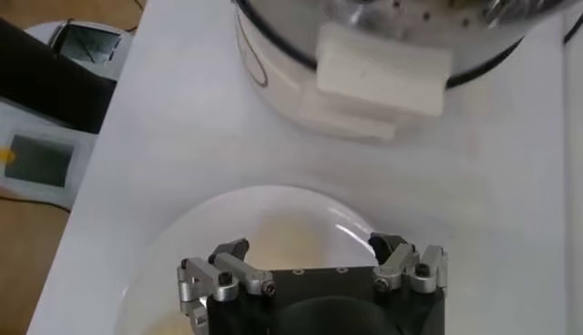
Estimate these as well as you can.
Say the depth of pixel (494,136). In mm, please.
411

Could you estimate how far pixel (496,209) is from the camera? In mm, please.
387

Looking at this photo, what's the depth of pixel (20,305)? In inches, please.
36.0

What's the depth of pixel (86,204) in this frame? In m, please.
0.334

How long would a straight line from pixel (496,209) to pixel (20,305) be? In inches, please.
50.2

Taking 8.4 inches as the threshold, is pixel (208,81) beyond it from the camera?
Yes

